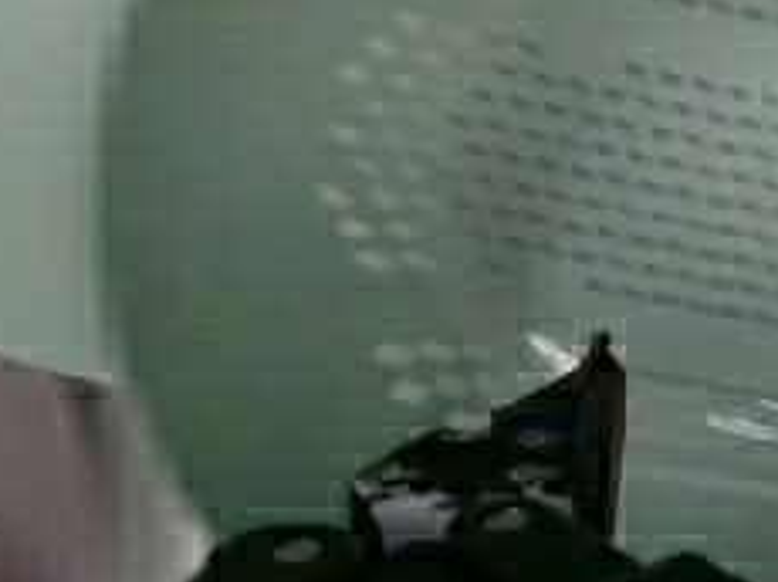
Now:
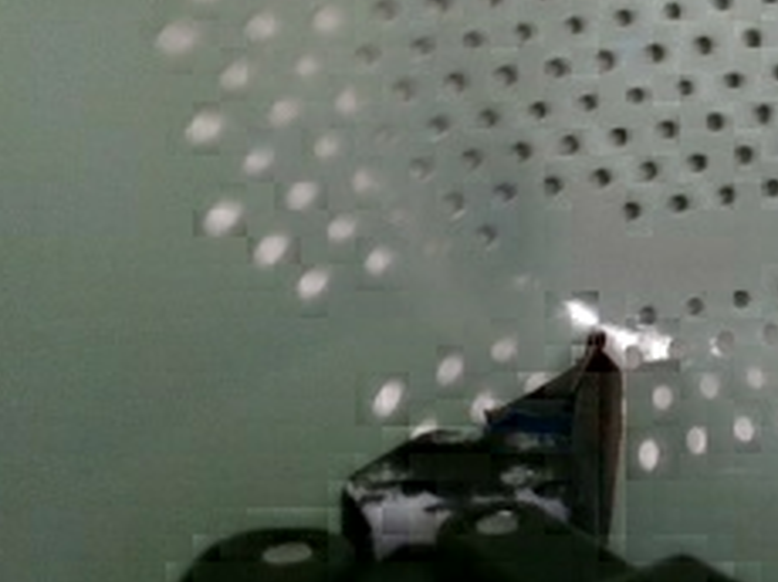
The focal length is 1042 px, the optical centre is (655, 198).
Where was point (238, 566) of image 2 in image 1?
on the gripper
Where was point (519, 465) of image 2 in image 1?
on the gripper
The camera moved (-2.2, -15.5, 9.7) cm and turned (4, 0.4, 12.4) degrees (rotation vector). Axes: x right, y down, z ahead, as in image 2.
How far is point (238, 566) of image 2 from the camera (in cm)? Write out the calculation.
Same point in image 1: it moves with the camera, so can't triangulate
Depth by eye ≈ 9.6 cm
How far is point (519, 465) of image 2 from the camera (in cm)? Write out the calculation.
Same point in image 1: it moves with the camera, so can't triangulate
Depth by eye ≈ 11.7 cm
